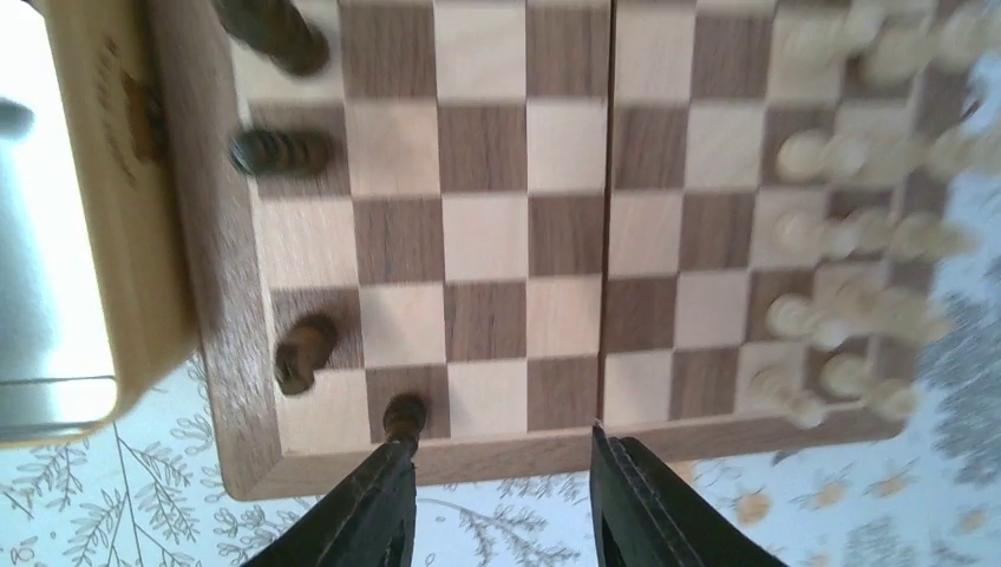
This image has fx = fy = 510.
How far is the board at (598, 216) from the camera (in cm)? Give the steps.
Real size: about 28.3 cm
Endpoints: (189, 252), (942, 187)
Size in pixels = sqrt((942 - 189)^2 + (252 - 187)^2) = 756 px
Depth = focal length * real size / size in pixels = 510 * 28.3 / 756 = 19.1 cm
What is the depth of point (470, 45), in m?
0.164
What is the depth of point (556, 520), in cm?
24.1
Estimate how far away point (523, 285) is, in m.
0.185
